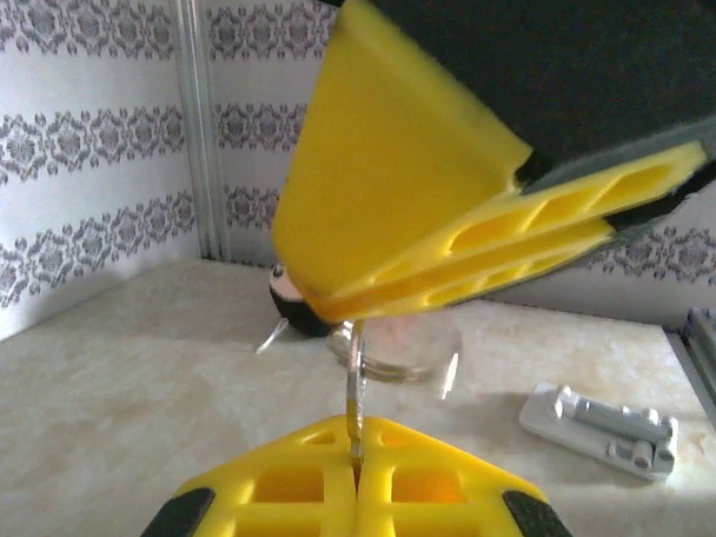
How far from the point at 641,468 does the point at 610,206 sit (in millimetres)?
350

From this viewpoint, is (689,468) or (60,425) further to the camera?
(60,425)

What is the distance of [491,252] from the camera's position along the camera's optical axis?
77 mm

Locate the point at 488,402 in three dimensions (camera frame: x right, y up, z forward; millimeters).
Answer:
(119, -122, 422)

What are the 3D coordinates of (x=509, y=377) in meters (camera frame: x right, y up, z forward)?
(0.150, -0.108, 0.459)

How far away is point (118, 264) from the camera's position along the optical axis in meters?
0.655

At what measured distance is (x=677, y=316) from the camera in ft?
1.964

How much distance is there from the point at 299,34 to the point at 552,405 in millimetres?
573

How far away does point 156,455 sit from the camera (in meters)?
0.357

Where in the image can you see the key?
(356, 398)

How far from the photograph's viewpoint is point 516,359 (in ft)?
1.596

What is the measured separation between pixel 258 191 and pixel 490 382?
1.618 ft

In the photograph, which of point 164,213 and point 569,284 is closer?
point 569,284

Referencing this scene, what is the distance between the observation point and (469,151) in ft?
0.176

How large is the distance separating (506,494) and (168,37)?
781mm

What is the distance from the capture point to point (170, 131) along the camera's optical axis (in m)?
0.708

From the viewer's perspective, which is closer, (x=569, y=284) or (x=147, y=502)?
(x=147, y=502)

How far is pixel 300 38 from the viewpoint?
652mm
